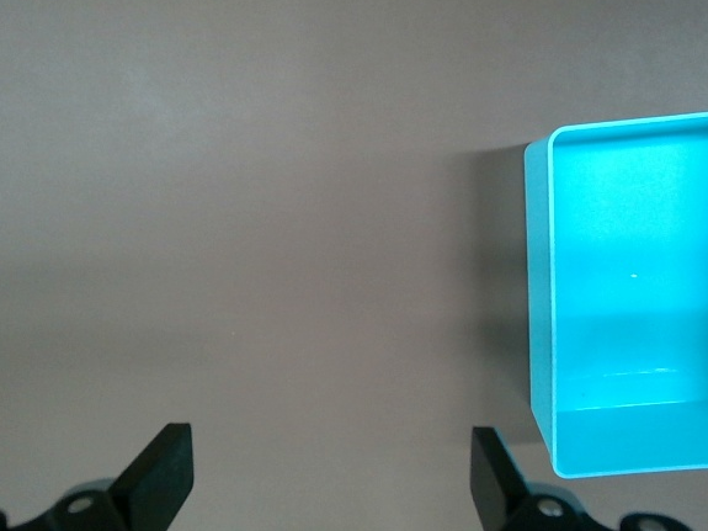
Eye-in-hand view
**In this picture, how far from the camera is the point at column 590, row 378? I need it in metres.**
0.524

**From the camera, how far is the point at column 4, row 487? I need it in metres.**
0.593

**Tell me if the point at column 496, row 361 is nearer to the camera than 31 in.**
yes

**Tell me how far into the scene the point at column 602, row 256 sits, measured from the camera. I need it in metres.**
0.494

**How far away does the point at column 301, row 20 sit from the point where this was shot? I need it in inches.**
18.2

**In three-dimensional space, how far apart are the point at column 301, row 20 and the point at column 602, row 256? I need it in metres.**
0.391

